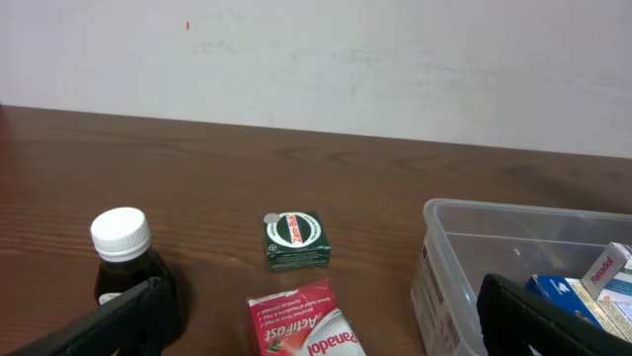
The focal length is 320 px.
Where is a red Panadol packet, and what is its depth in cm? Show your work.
Pixel: (299, 321)
Edges: (256, 339), (343, 317)
Apparent span = √((343 - 256)² + (339 - 317)²) = 90 px
Real span ≈ 6.5 cm
Distance from the camera = focal length · real span / apparent span = 320 · 6.5 / 90 = 23.1 cm
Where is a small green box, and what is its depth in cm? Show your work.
Pixel: (297, 243)
Edges: (264, 243), (326, 237)
Apparent span = √((326 - 264)² + (243 - 237)²) = 62 px
Real span ≈ 6.3 cm
Distance from the camera = focal length · real span / apparent span = 320 · 6.3 / 62 = 32.5 cm
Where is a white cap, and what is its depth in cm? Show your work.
Pixel: (119, 228)
Edges: (112, 209), (129, 259)
Apparent span = √((129 - 112)² + (259 - 209)²) = 53 px
Real span ≈ 3.4 cm
Distance from the camera = focal length · real span / apparent span = 320 · 3.4 / 53 = 20.5 cm
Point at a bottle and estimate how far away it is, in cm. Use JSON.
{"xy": [132, 263], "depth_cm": 19.7}
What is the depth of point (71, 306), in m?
0.266
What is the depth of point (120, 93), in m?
0.575
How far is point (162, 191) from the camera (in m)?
0.413
